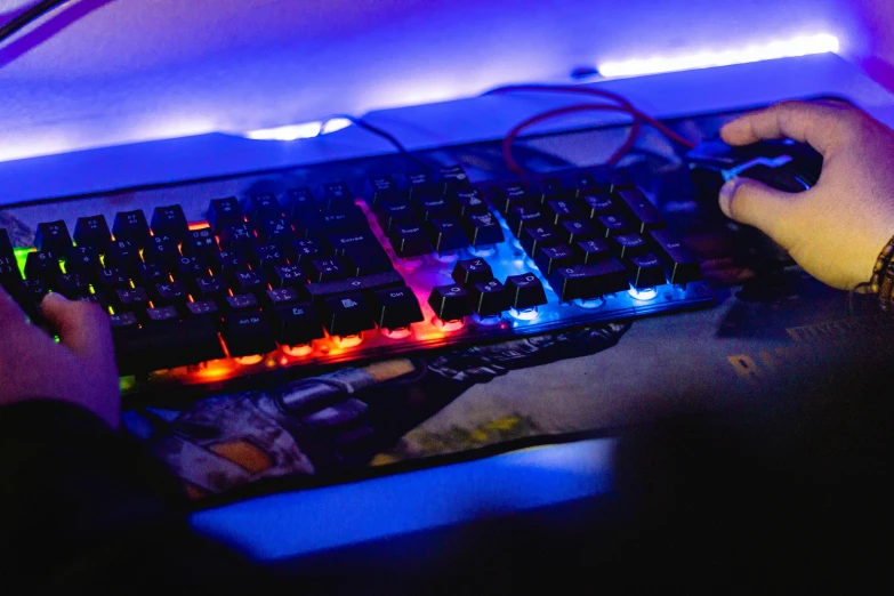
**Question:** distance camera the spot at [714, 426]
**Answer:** ~898 millimeters

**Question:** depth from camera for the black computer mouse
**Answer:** ~1077 millimeters

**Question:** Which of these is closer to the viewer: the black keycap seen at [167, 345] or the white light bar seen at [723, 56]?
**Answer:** The black keycap

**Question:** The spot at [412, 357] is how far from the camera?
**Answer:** ~932 millimeters

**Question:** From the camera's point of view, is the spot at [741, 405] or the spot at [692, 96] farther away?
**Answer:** The spot at [692, 96]

